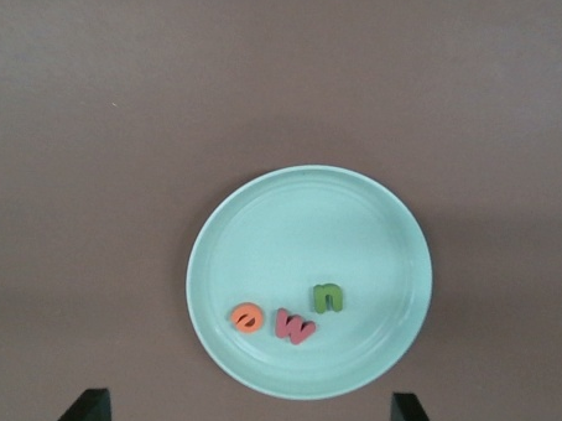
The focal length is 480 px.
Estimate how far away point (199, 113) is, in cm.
37.3
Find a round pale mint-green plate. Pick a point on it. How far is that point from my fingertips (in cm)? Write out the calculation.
Where the fingertips would meet: at (255, 403), depth ≈ 16.4 cm
Round pale mint-green plate: at (298, 229), depth ≈ 39.3 cm
Forward = object depth - fingertip depth = 39.3 - 16.4 = 22.9 cm
Right of the fingertips ≈ 2.1 cm
Down from the fingertips ≈ -5.9 cm
Distance = sqrt(forward^2 + right^2 + down^2) = sqrt(22.9^2 + 2.1^2 + (-5.9)^2) = 23.7 cm
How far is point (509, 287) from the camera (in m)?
0.420
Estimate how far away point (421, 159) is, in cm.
39.1
